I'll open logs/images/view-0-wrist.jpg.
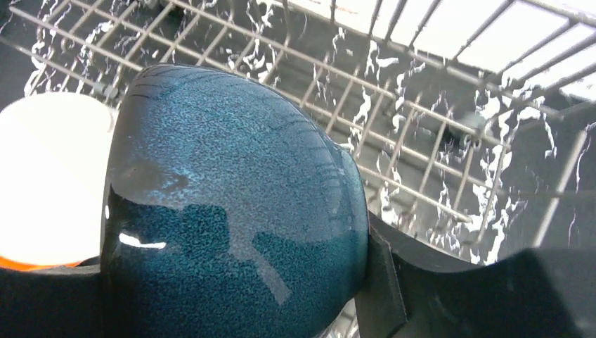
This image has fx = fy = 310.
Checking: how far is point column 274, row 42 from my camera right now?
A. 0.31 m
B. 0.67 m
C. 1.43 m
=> A
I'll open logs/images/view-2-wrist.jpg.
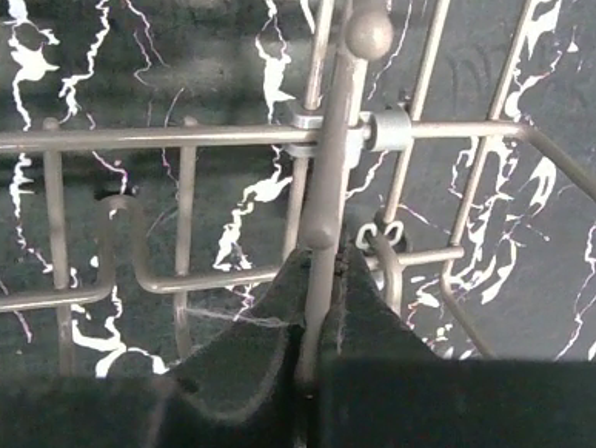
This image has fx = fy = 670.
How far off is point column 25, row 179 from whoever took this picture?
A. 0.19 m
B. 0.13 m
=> A
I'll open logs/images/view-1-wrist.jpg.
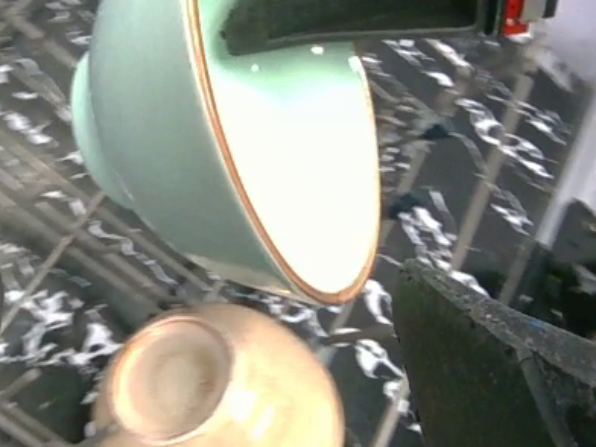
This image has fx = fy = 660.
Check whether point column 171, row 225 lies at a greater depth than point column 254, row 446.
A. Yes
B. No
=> B
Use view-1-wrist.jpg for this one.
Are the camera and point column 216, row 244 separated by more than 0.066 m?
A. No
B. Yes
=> B
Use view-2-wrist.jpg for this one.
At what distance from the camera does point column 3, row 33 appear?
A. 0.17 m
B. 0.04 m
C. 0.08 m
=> A
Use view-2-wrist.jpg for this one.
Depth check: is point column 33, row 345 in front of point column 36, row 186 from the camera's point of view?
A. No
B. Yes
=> A
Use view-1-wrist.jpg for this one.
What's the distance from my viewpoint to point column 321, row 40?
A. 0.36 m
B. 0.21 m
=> B
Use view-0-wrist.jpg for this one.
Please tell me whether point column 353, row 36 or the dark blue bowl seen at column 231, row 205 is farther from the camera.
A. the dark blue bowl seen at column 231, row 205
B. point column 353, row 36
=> B
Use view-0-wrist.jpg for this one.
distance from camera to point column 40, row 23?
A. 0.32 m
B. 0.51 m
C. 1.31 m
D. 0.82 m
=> A
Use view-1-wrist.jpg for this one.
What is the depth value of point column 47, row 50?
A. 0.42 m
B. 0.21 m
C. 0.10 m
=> A
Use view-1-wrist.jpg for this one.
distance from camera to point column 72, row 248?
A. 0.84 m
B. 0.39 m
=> B
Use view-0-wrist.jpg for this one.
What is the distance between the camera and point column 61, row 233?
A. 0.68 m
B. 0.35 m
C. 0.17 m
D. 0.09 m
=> C
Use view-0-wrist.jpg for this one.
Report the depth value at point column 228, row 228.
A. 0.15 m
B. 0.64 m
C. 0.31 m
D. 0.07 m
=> D
